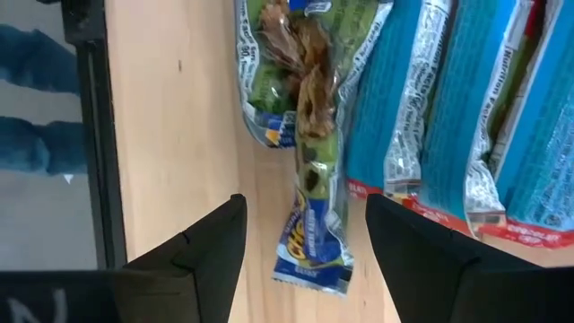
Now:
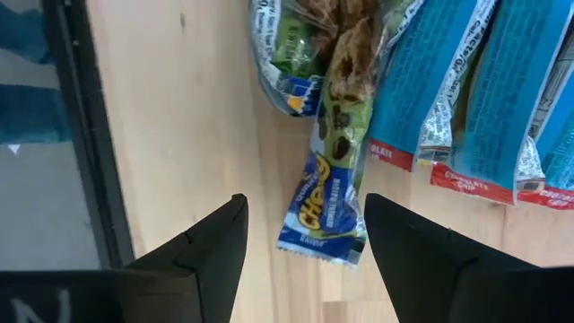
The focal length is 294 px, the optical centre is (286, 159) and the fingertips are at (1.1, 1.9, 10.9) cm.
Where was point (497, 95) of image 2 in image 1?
[443, 128]
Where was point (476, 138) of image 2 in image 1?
[430, 169]
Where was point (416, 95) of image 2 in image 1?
[377, 133]
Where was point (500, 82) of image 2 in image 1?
[445, 116]
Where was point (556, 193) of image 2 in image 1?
[524, 228]
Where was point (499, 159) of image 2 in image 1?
[449, 189]
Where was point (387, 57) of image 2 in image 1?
[352, 103]
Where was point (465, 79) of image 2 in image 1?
[427, 115]
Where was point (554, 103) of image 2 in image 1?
[511, 137]
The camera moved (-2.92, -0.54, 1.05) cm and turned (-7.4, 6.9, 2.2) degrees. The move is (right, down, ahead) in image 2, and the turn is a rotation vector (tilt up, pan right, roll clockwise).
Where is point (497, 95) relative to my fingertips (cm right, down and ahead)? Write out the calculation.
Match in image 1: (443, 128)
Lens distortion: small
Corrected for the turn = (443, 128) rotated by (7.4, -6.9, -2.2) degrees = (401, 86)
Parallax in x = 401 − 497 = -96 px
Pixels from centre = 401 − 286 = 115 px
Depth = (focal length × move right − pixels from centre × move ahead) / parallax = (294 × (-2.92) − 115 × 1.05) / (-96) = (-858.48 − 120.75) / (-96) = -979.23 / (-96) = 10.2 cm
Right of the camera = (x − centre x) × depth / focal length = (497 − 286) × 10.2 / 294 = 7.3 cm
Down from the camera = (y − centre y) × depth / focal length = (95 − 159) × 10.2 / 294 = -2.2 cm
Offset = (right, down, depth) − fingertips = (7.3, -2.2, 10.2) − (1.1, 1.9, 10.9) = (6.2, -4.1, -0.7) cm
Between the fingers? no
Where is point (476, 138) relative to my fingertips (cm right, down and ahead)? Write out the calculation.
Match in image 1: (430, 169)
Lens distortion: small
Corrected for the turn = (430, 169) rotated by (7.4, -6.9, -2.2) degrees = (388, 127)
Parallax in x = 388 − 476 = -88 px
Pixels from centre = 388 − 286 = 102 px
Depth = (focal length × move right − pixels from centre × move ahead) / parallax = (294 × (-2.92) − 102 × 1.05) / (-88) = (-858.48 − 107.1) / (-88) = -965.58 / (-88) = 11.0 cm
Right of the camera = (x − centre x) × depth / focal length = (476 − 286) × 11.0 / 294 = 7.1 cm
Down from the camera = (y − centre y) × depth / focal length = (138 − 159) × 11.0 / 294 = -0.8 cm
Offset = (right, down, depth) − fingertips = (7.1, -0.8, 11.0) − (1.1, 1.9, 10.9) = (6.0, -2.7, 0.1) cm
Between the fingers? no
